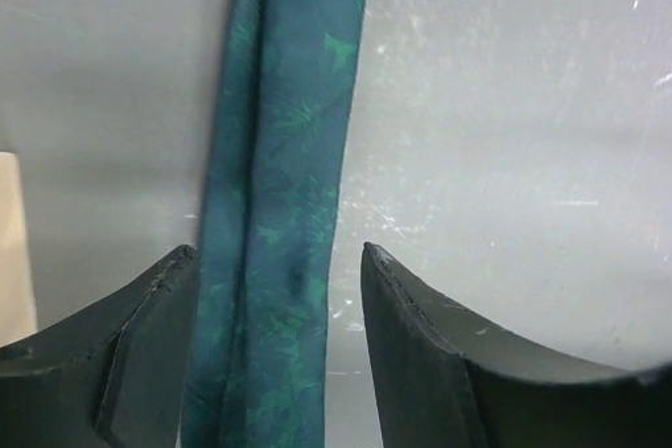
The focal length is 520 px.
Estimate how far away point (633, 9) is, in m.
0.181
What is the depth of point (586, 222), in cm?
20.9
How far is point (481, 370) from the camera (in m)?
0.063
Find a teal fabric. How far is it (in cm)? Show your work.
Pixel: (251, 432)
Endpoints: (207, 182), (337, 196)
Span in the image = √((337 − 207)² + (196 − 182)²) = 131 px
Actual span ≈ 4.6 cm
Distance from the camera = focal length × actual span / span in the image = 520 × 4.6 / 131 = 18.3 cm
